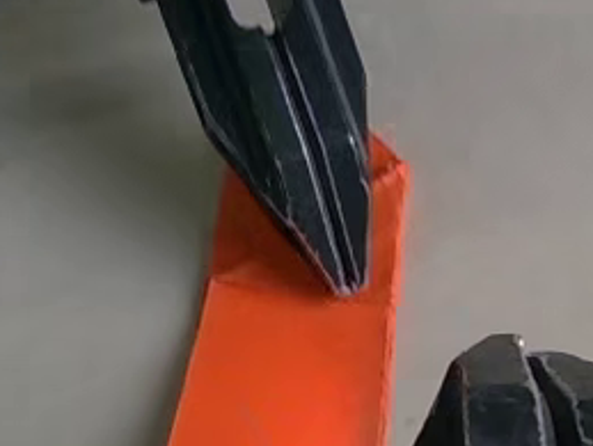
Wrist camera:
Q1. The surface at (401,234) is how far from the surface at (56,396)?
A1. Close to 7.5 cm.

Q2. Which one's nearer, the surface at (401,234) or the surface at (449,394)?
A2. The surface at (449,394).

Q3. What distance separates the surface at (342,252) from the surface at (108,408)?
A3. Close to 5.2 cm.

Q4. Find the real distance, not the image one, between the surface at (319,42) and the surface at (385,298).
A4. About 5.2 cm, straight-line.

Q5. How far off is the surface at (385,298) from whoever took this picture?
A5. Maybe 18.3 cm.

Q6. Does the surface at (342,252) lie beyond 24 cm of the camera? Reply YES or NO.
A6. NO

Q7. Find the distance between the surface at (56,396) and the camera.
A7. I'd say 17.6 cm.

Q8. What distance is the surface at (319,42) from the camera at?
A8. Estimated at 17.7 cm.

